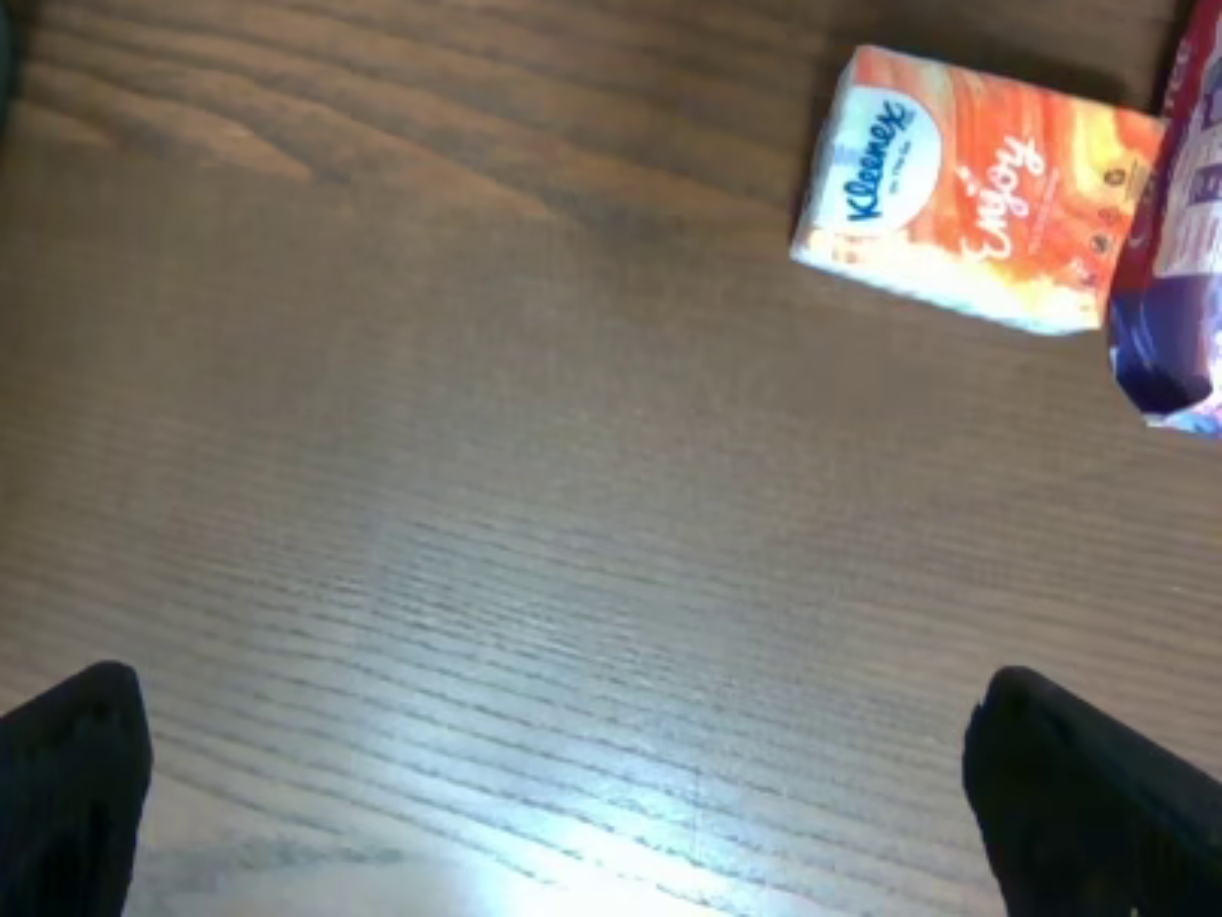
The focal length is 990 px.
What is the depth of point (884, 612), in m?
0.26
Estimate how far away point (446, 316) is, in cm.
27.6
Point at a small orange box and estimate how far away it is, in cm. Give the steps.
Pixel: (978, 170)
Edges: (821, 149), (1128, 234)
Size in pixels = sqrt((1128 - 821)^2 + (234 - 149)^2) = 319 px
True size ≈ 7.3 cm
Distance = focal length * true size / size in pixels = 990 * 7.3 / 319 = 22.7 cm
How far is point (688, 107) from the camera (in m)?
0.27
